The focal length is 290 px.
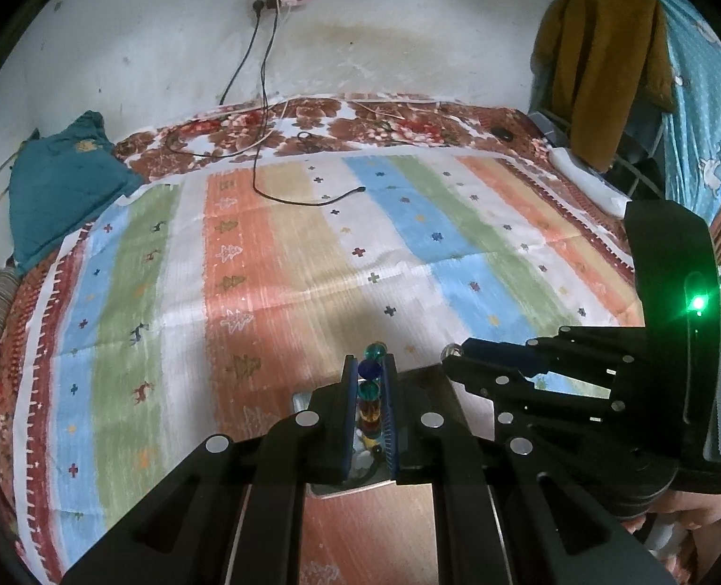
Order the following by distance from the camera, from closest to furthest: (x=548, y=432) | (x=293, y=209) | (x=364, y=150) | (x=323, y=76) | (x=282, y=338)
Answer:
(x=548, y=432), (x=282, y=338), (x=293, y=209), (x=364, y=150), (x=323, y=76)

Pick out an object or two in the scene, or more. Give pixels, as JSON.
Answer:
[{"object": "black cable", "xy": [309, 204]}, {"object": "teal cushion", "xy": [57, 182]}]

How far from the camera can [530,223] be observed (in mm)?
568

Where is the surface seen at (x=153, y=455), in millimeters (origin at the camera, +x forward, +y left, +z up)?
(208, 217, -168)

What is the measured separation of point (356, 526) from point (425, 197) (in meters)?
0.566

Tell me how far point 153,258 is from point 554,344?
521 millimetres

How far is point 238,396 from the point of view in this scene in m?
0.269

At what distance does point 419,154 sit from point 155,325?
2.413 ft

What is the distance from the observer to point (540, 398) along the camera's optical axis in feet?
0.343

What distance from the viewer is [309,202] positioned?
511mm

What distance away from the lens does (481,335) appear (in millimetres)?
355

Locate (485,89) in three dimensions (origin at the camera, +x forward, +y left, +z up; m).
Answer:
(0.929, -0.524, 0.873)

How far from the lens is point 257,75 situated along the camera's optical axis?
69.1 centimetres

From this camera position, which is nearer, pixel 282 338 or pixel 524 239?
pixel 282 338

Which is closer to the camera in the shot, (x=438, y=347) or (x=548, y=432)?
(x=548, y=432)

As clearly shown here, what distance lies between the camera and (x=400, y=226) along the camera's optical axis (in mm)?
487

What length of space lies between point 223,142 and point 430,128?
0.640m

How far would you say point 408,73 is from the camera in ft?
2.724
